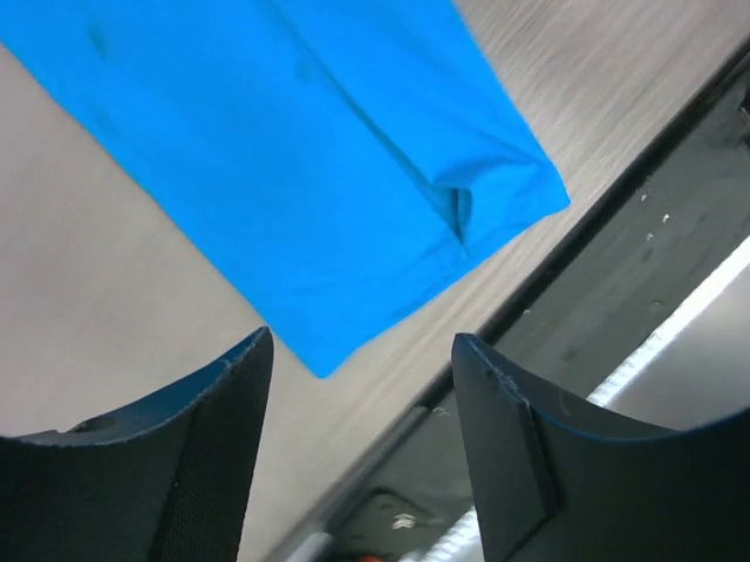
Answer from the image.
What depth does the camera see the blue cloth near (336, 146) at, in centimeters?
30.2

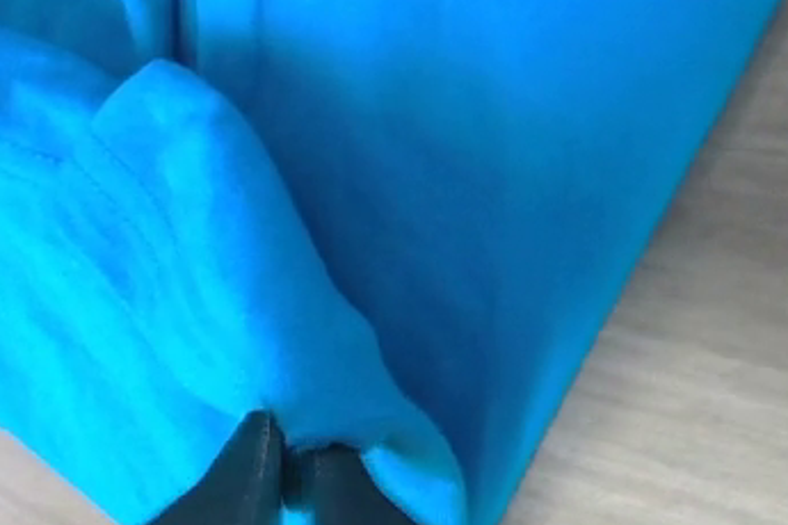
What depth does the camera see the blue cloth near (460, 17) at, in centimeters?
15.5

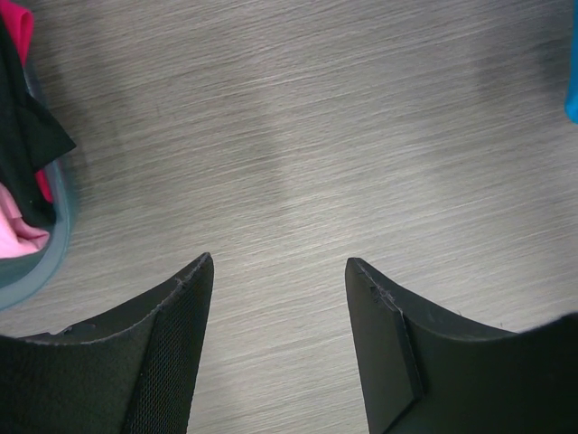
What depth does the camera see the cloth near (21, 240) at, in centimeters?
25.9

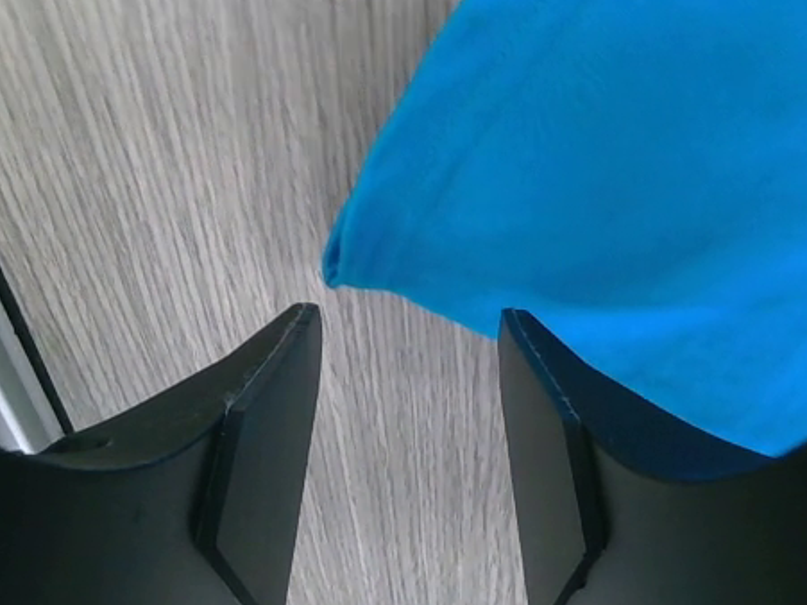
What depth does the camera see the blue cloth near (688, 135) at, in centimeters?
13.9

